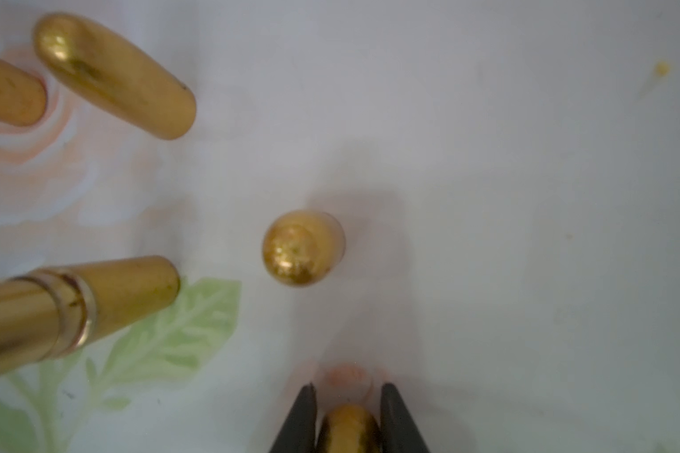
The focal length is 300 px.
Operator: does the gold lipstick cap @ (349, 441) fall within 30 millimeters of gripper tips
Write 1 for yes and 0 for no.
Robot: 1
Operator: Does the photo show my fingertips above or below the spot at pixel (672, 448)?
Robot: above
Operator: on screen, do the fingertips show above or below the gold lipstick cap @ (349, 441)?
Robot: above
